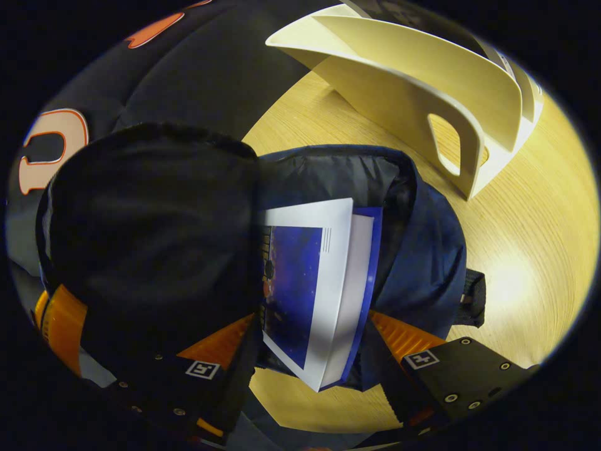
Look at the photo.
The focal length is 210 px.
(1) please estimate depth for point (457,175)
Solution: 13.1 centimetres
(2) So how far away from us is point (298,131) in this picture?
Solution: 32.6 centimetres
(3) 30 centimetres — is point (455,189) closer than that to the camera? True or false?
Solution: true
